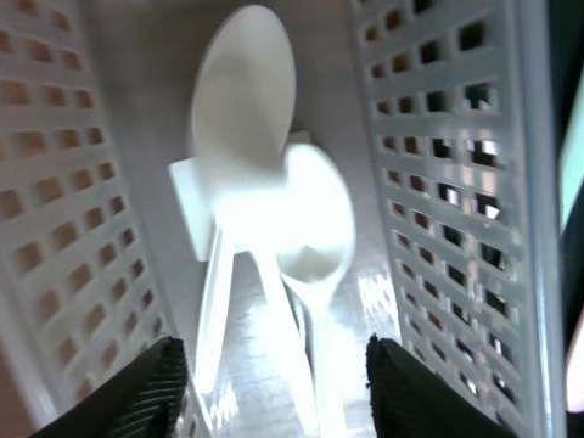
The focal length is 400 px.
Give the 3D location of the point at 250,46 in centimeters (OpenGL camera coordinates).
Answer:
(-1.6, 6.6, -15.1)

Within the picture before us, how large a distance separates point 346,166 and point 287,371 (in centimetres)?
10.4

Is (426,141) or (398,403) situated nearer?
(398,403)

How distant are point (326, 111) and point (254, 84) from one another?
0.033 m

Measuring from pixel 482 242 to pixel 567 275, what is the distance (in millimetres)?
114

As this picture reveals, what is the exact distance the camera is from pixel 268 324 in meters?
0.188

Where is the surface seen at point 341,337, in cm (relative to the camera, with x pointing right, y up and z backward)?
(2.4, -5.8, -19.3)

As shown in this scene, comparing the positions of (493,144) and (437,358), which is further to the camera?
(437,358)

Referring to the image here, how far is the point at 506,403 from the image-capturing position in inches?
4.66

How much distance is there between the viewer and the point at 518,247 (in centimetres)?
9.8

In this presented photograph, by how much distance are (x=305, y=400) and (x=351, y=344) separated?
38 mm

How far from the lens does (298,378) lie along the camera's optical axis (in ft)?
0.646

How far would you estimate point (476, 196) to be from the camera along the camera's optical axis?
10.9 cm

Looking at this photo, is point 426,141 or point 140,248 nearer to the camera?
point 426,141

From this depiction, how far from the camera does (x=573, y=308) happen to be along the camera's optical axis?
0.651 ft

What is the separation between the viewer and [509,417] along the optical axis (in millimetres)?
119

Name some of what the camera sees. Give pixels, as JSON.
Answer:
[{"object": "white plastic spoons", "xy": [243, 122]}, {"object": "white perforated plastic tray", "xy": [13, 219]}]

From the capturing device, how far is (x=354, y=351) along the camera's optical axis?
7.70 inches
